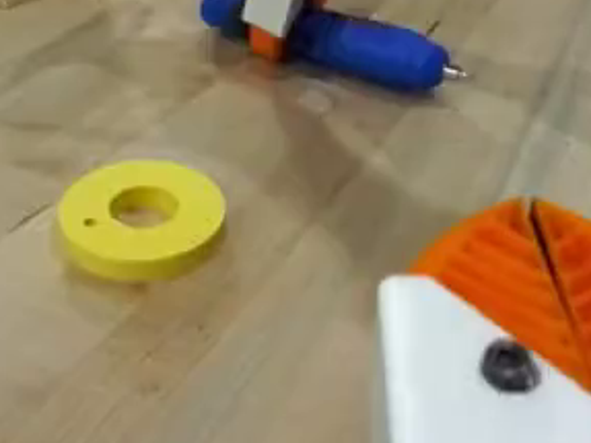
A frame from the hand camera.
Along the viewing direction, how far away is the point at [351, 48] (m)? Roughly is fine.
The camera is 0.57 m from the point at [351, 48].
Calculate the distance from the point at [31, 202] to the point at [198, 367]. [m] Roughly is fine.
The distance is about 0.16 m.
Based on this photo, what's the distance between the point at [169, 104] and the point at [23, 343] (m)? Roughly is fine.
Roughly 0.23 m.
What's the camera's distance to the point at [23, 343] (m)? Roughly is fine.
The depth is 0.36 m.
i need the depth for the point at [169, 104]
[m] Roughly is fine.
About 0.54 m.
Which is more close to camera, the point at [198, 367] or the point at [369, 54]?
The closer one is the point at [198, 367].
